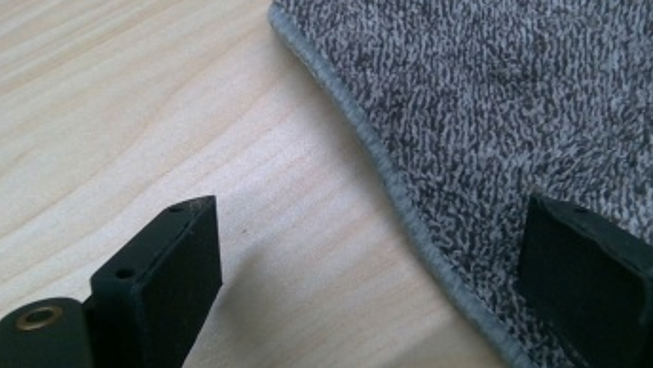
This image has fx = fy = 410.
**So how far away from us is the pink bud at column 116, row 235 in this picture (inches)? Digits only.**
Can't see any pink bud.

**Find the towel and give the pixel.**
column 540, row 88

